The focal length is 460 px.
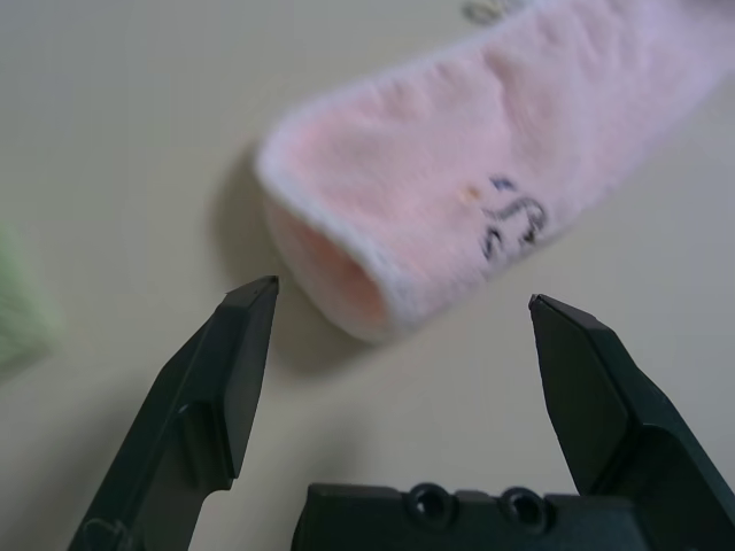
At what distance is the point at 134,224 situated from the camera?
0.175 m

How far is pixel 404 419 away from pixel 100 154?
0.161 metres

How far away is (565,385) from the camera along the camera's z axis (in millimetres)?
104

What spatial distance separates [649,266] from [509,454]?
4.79 inches

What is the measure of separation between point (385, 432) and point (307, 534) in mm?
109

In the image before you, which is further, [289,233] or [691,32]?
[691,32]

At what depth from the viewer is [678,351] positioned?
0.637 feet

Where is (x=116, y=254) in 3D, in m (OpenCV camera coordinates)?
(-0.094, -0.009, 0.170)

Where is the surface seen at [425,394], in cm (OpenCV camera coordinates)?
(2.2, 4.4, 17.3)

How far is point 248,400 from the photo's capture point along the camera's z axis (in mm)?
99

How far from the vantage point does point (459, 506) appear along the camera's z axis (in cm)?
6.0

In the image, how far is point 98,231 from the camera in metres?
0.171

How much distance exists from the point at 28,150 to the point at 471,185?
0.586ft

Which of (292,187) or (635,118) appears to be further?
(635,118)

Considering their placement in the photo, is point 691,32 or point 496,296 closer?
point 496,296

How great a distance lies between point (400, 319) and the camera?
0.138 m

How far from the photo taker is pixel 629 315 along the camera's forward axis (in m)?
0.201

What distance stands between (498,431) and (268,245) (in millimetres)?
113

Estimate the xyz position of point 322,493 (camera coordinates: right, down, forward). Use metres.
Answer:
(-0.006, 0.029, 0.062)

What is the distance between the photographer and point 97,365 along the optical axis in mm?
157

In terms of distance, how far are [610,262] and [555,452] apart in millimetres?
100
